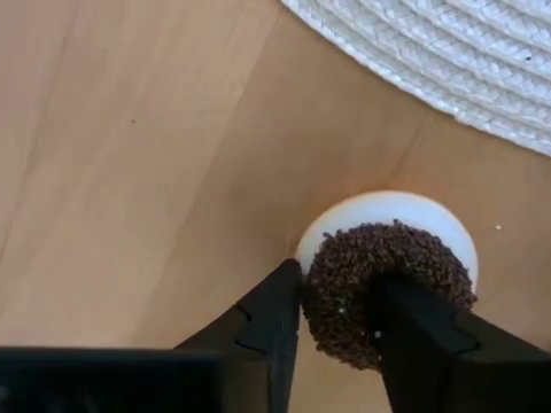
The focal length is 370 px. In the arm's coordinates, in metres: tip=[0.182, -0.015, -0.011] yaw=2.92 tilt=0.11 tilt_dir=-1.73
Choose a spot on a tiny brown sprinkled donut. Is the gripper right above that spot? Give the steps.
Tiny brown sprinkled donut: pixel (421, 259)
Where the gripper would land: (321, 276)
Error right in the picture ≈ 0.021 m
Error up in the picture ≈ 0.014 m
Picture right, in the arm's axes = (cos(yaw), sin(yaw)) = (cos(2.92), sin(2.92)) = (-0.976, 0.220)
Picture up, in the arm's axes = (-sin(yaw), cos(yaw)) = (-0.220, -0.976)
Move = error right · picture right + error up · picture up = 0.021 · (-0.976, 0.220) + 0.014 · (-0.220, -0.976) = (-0.024, -0.009) m
Goal = tip + move = (0.182, -0.015) + (-0.024, -0.009) = (0.158, -0.024) m
Length of the move = √((-0.024)² + (-0.009)²) = 0.026 m
Lined up (within 0.02 m)? 0.026 ≥ 0.02, so no
